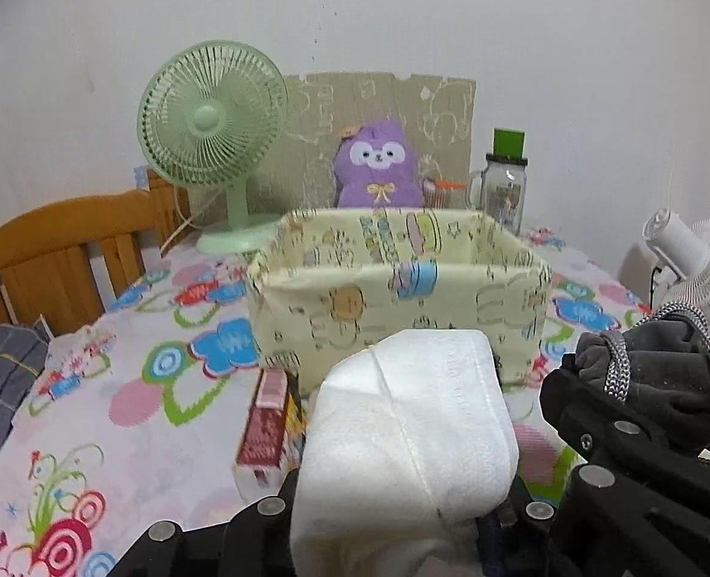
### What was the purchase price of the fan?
The photo cannot tell.

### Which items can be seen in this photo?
A fan, a plush toy, a fabric bin, a glass jar, a small carton, a white cloth, a wooden chair and a floral tablecloth are in view.

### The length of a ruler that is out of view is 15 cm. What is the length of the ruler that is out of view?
The ruler is 15 cm long.

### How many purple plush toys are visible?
One.

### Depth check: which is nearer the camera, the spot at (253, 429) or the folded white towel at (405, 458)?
the folded white towel at (405, 458)

